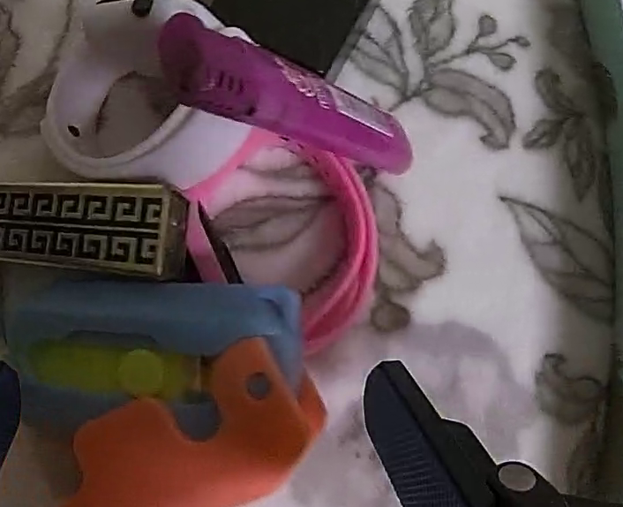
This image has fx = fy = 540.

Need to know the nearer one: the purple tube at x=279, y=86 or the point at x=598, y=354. the purple tube at x=279, y=86
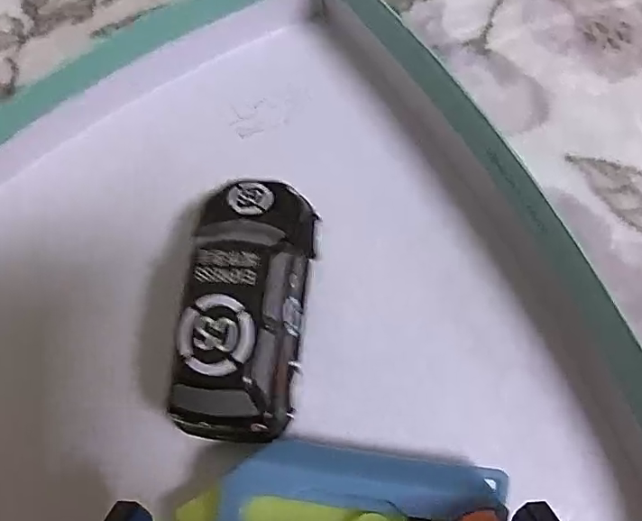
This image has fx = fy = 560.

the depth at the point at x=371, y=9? approximately 169 millimetres
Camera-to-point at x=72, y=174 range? approximately 184 millimetres
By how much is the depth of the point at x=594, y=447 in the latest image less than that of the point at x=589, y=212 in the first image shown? 30 millimetres
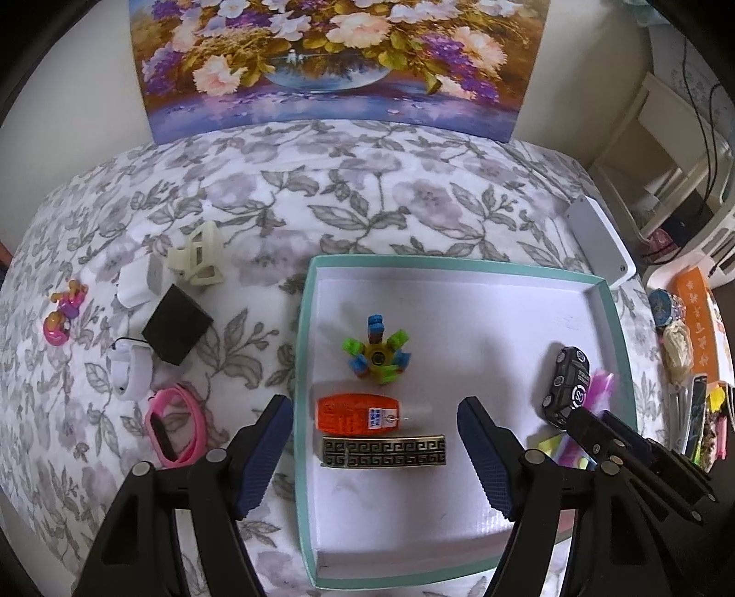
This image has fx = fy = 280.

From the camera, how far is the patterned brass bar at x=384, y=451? approximately 163 millimetres
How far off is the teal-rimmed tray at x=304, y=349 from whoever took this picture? approximately 178 millimetres
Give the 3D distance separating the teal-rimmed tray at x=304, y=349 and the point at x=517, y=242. approximately 233 millimetres
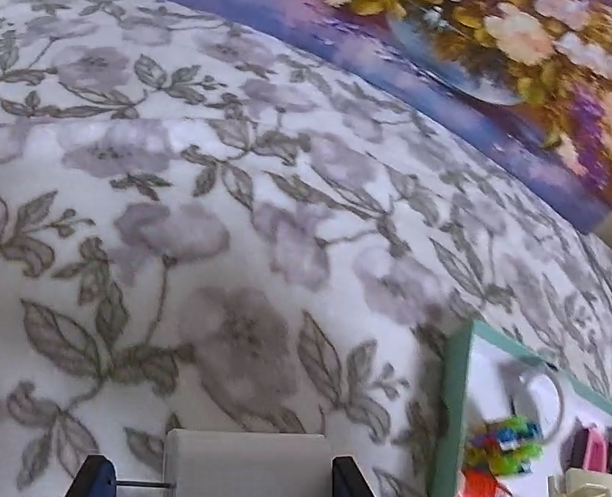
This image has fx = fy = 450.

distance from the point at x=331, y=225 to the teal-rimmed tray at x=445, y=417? approximately 147 millimetres
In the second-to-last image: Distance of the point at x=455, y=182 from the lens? approximately 280 millimetres
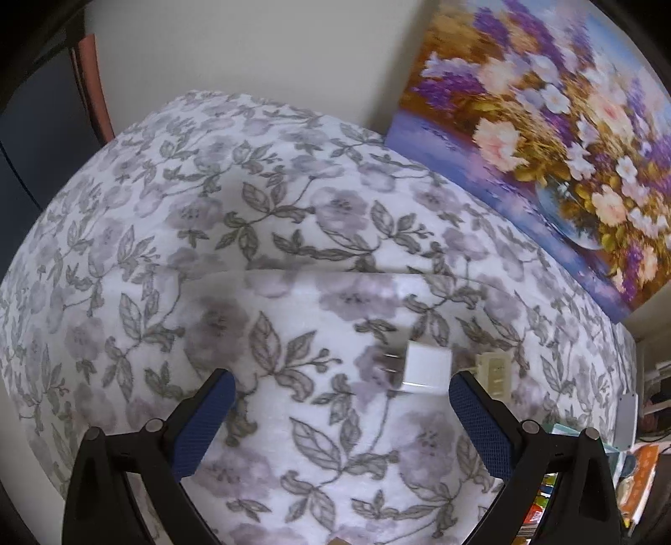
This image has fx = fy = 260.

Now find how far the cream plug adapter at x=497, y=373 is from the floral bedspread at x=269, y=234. approximately 260 millimetres
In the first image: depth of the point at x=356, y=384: approximately 142 millimetres
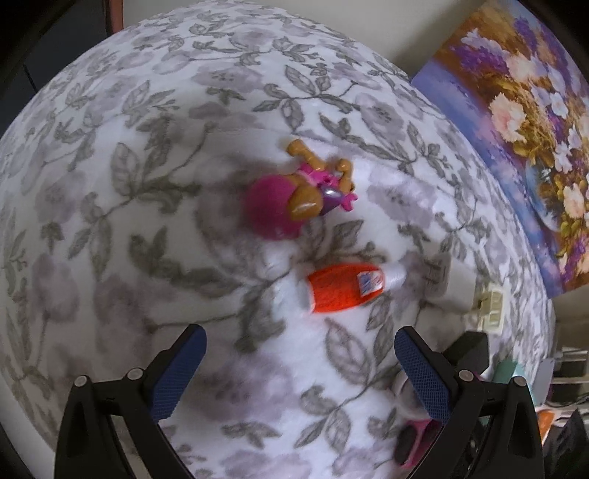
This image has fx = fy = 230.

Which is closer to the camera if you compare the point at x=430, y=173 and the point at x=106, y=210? the point at x=106, y=210
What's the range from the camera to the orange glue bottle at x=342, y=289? approximately 127 millimetres
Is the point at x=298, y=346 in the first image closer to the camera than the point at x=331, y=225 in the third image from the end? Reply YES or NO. YES
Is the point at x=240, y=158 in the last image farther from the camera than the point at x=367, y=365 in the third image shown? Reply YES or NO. NO
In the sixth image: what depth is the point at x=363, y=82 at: approximately 209 millimetres
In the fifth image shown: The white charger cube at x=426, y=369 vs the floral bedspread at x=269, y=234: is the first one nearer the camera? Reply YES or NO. YES
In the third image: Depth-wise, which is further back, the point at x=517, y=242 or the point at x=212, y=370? the point at x=517, y=242
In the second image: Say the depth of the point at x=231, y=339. approximately 125 millimetres
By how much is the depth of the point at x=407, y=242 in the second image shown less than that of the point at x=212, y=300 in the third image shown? 50 millimetres
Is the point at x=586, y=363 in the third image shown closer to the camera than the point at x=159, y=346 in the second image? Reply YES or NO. NO
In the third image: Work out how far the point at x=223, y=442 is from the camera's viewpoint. approximately 171 millimetres
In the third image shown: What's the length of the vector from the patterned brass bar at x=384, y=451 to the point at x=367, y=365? approximately 56 millimetres
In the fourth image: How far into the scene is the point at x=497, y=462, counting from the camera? approximately 235 millimetres
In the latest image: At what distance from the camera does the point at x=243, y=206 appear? approximately 139 millimetres
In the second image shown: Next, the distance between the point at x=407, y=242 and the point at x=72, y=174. approximately 118 millimetres
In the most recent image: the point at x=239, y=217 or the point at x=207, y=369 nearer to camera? the point at x=207, y=369
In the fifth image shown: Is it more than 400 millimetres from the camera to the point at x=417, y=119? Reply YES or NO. NO
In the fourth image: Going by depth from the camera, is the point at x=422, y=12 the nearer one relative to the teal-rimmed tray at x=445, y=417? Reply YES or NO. NO
